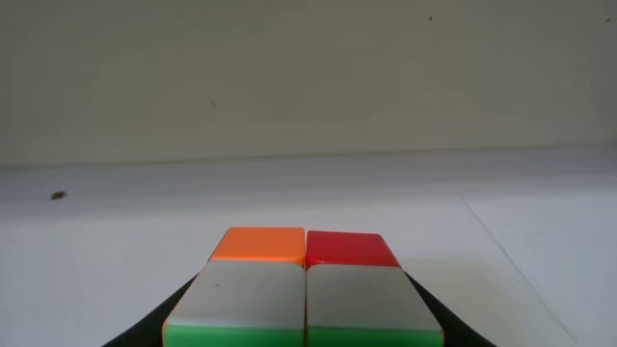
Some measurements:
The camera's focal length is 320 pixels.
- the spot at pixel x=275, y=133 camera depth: 24 centimeters
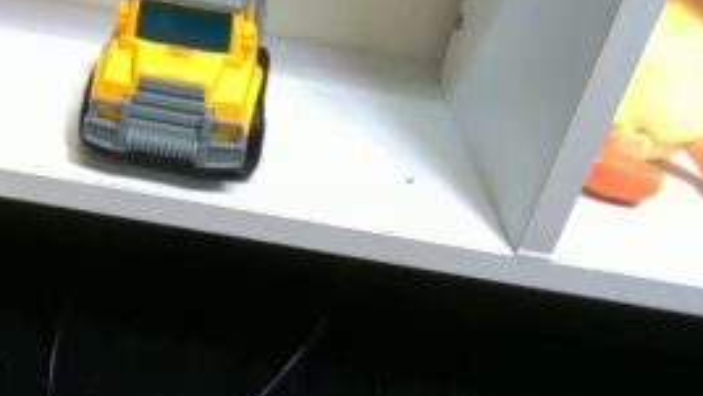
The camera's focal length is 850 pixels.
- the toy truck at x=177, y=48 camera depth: 29 centimeters
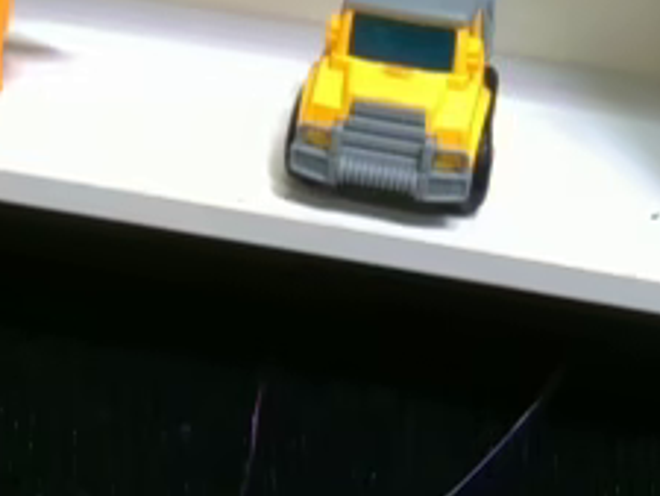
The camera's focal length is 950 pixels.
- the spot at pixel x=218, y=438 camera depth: 35 centimeters
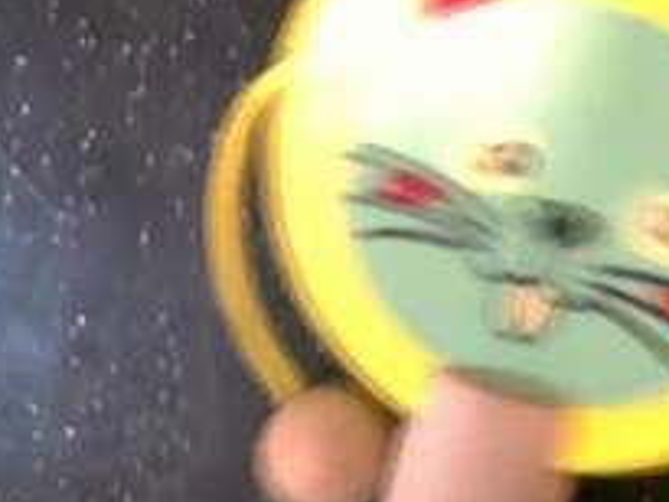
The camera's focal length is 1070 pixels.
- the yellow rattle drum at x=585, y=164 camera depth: 8 centimeters
